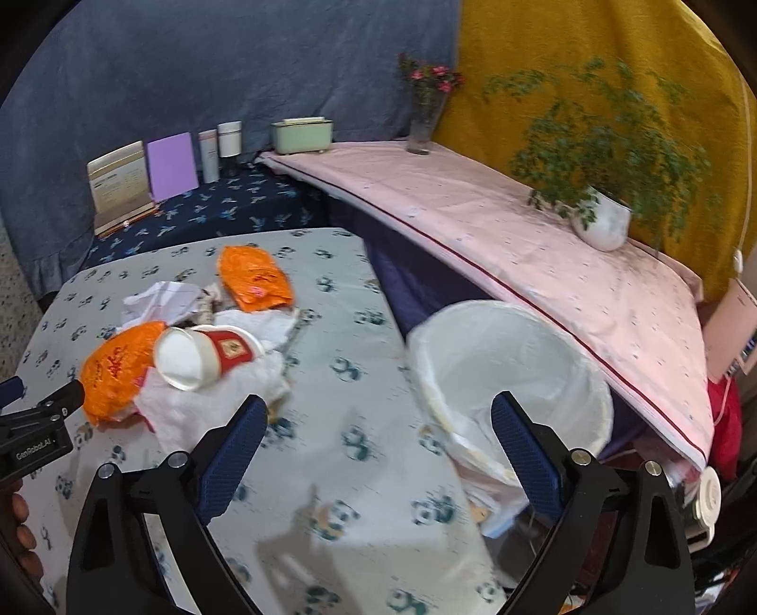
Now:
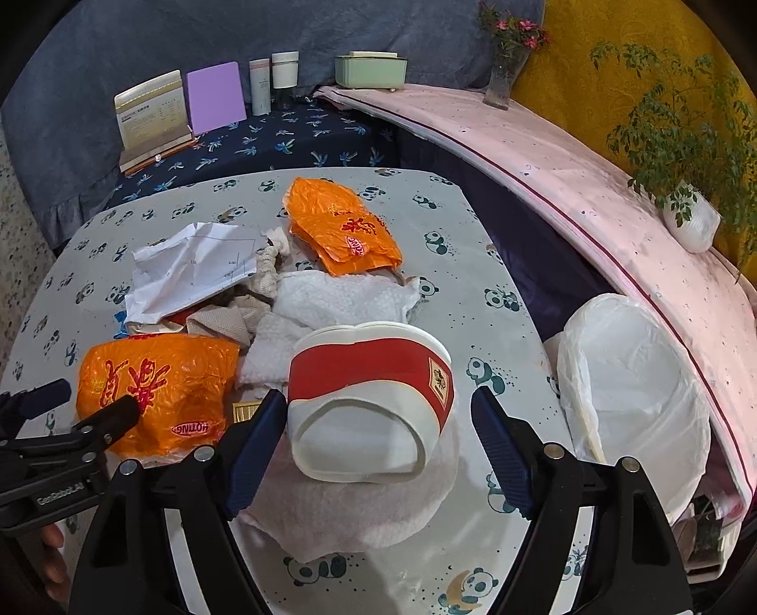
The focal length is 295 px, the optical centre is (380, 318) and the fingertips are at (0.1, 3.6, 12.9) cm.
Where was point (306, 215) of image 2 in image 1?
[231, 273]
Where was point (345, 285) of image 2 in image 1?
[254, 317]
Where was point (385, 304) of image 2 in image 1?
[273, 326]
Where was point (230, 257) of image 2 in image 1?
[181, 302]
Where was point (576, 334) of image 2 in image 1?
[421, 333]
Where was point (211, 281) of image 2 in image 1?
[171, 317]
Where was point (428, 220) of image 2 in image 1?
[322, 267]
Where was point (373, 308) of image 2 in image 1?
[265, 329]
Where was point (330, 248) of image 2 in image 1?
[243, 294]
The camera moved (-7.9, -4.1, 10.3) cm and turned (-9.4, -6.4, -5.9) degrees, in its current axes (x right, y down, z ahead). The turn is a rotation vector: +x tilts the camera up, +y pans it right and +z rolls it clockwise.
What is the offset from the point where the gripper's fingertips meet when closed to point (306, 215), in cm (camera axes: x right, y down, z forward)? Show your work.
Match in image 1: (231, 273)
Lens distortion: too large to triangulate
Estimated depth: about 23.5 cm
Right of the camera: about -6.3 cm
Down from the camera: about -8.8 cm
Offset = (right, down, depth) - fingertips = (-6.3, -8.8, 23.5) - (0.1, 3.6, 12.9) = (-6.4, -12.4, 10.6) cm
Between the fingers? no
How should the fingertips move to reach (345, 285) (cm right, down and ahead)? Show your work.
Match in image 1: (254, 317)
Lens distortion: too large to triangulate
Estimated depth: about 21.8 cm
Right of the camera = (x - centre x) * depth / focal length = (345 - 380) * 21.8 / 295 = -2.6 cm
Down from the camera = (y - centre y) * depth / focal length = (285 - 318) * 21.8 / 295 = -2.4 cm
Offset = (right, down, depth) - fingertips = (-2.6, -2.4, 21.8) - (0.1, 3.6, 12.9) = (-2.7, -6.0, 8.9) cm
Between the fingers? no
